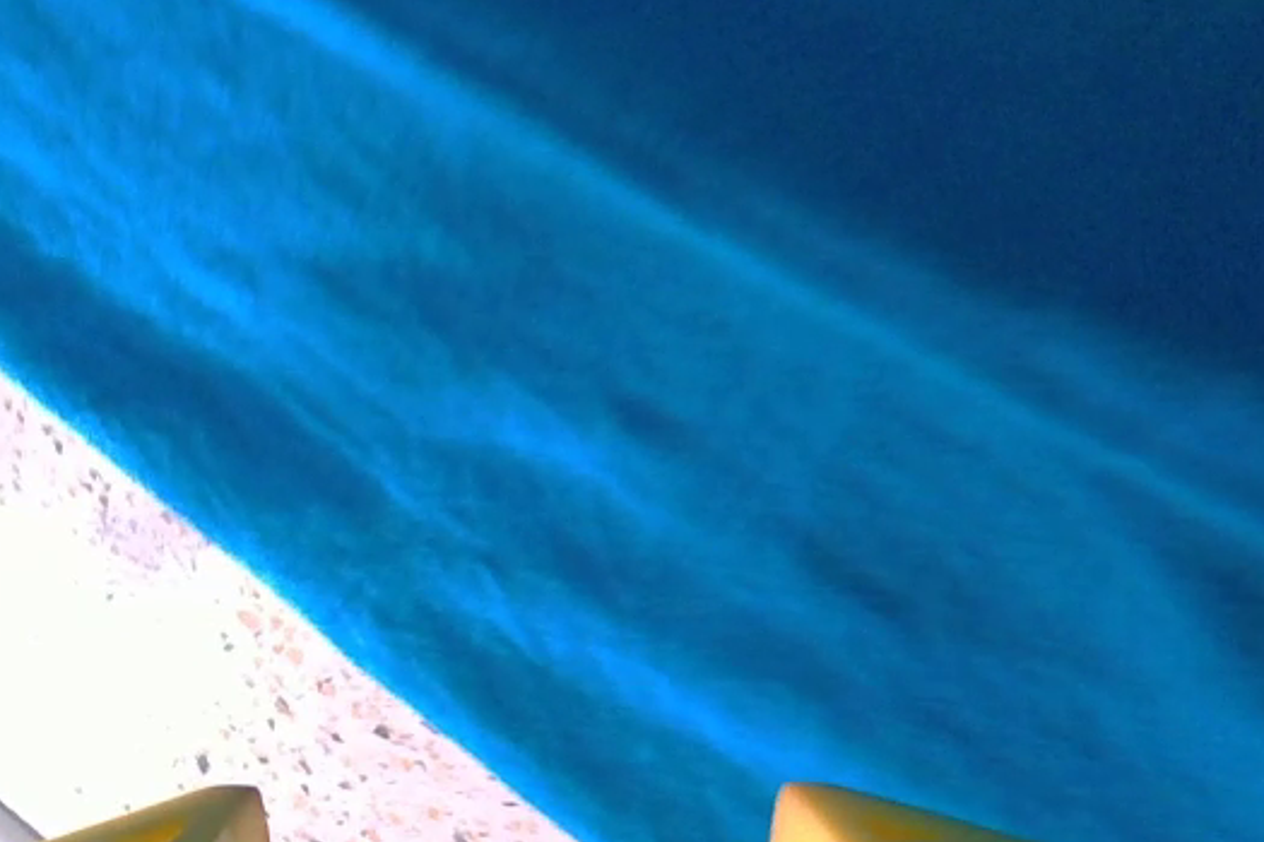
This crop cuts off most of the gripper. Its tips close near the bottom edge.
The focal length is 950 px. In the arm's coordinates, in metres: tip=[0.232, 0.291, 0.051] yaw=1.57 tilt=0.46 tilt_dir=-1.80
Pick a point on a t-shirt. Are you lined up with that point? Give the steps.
T-shirt: at (574, 330)
Spot straight below the gripper: (639, 656)
Offset right in the picture ≈ -0.010 m
Offset up in the picture ≈ 0.042 m
Picture right, in the arm's axes = (cos(yaw), sin(yaw)) = (cos(1.57), sin(1.57)) = (0.001, 1.000)
Picture up, in the arm's axes = (-sin(yaw), cos(yaw)) = (-1.000, 0.001)
Move = offset right * picture right + offset up * picture up = -0.010 * (0.001, 1.000) + 0.042 * (-1.000, 0.001) = (-0.042, -0.010) m
Target = tip + move = (0.232, 0.291) + (-0.042, -0.010) = (0.190, 0.281) m
Distance to move = sqrt((-0.042)^2 + (-0.010)^2) = 0.043 m
Lined up (within 0.02 m)? 0.043 >= 0.02, so no
